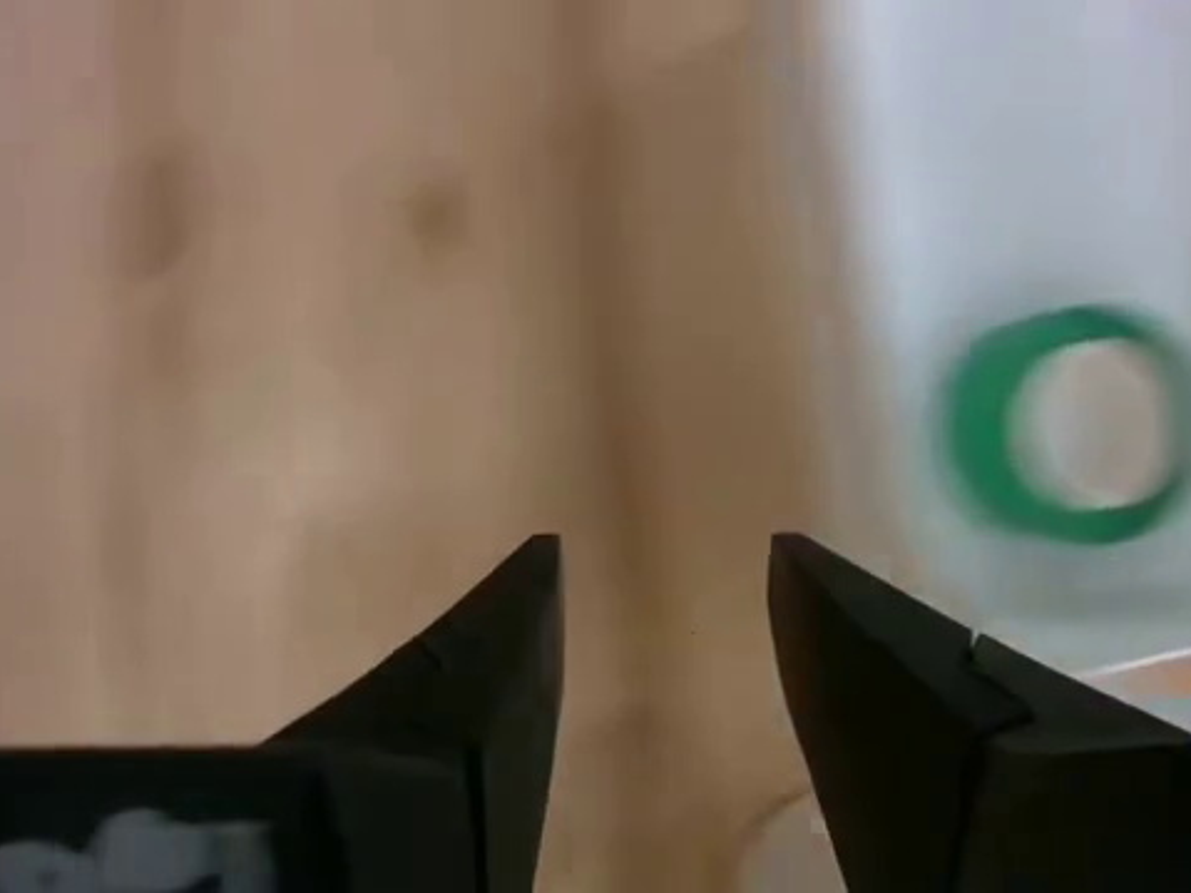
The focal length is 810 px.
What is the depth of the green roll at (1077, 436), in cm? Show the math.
True size ≈ 6.9 cm
Edges: (1077, 307), (1077, 543)
Size in the image = 543 - 307 = 236 px
Distance = focal length × true size / size in the image = 810 × 6.9 / 236 = 23.7 cm
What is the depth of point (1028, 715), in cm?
6.1
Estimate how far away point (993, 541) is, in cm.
22.9
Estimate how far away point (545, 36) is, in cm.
21.4
